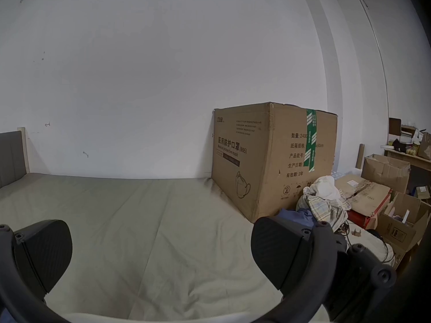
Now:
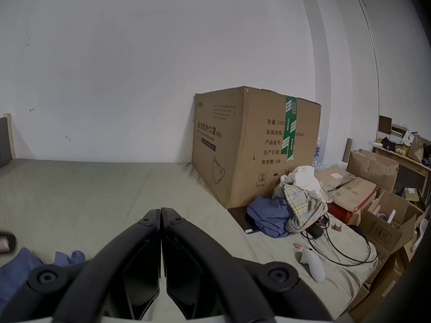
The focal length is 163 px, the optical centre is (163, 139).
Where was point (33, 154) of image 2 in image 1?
[48, 168]
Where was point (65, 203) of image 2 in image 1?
[88, 222]
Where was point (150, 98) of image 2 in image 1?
[170, 114]
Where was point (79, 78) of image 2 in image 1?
[97, 93]
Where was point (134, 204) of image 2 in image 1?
[161, 222]
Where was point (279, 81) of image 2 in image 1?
[293, 92]
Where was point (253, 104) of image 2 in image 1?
[278, 119]
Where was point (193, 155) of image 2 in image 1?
[213, 170]
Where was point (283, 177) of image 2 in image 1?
[305, 188]
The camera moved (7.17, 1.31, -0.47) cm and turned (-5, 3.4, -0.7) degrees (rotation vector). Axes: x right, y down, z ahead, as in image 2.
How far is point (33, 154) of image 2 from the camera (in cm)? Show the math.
In image 1: (48, 168)
Lens distortion: too large to triangulate
Depth by eye ~ 106.3 cm
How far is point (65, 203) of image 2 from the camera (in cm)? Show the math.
In image 1: (88, 222)
Lens distortion: too large to triangulate
Depth by eye ~ 58.3 cm
